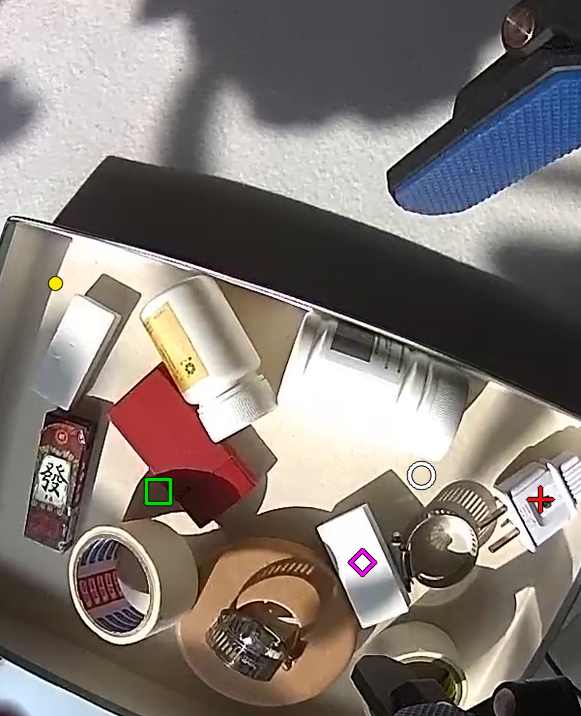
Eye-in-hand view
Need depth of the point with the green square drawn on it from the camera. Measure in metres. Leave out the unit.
0.260
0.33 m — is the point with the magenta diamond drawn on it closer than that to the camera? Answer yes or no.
Yes
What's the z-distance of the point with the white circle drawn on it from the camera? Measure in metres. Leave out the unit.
0.251
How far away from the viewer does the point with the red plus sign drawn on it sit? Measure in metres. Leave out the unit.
0.232
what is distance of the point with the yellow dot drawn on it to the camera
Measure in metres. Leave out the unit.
0.263
